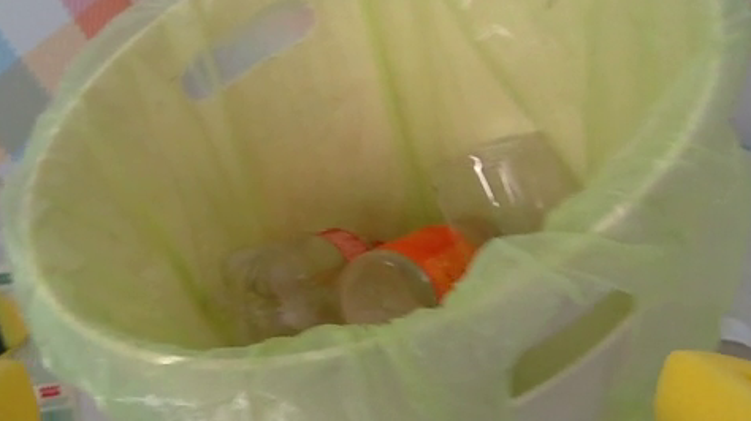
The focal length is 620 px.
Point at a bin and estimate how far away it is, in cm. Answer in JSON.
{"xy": [282, 95], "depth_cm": 37.7}
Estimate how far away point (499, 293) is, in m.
0.129
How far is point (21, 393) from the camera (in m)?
0.090
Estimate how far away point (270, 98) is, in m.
0.374
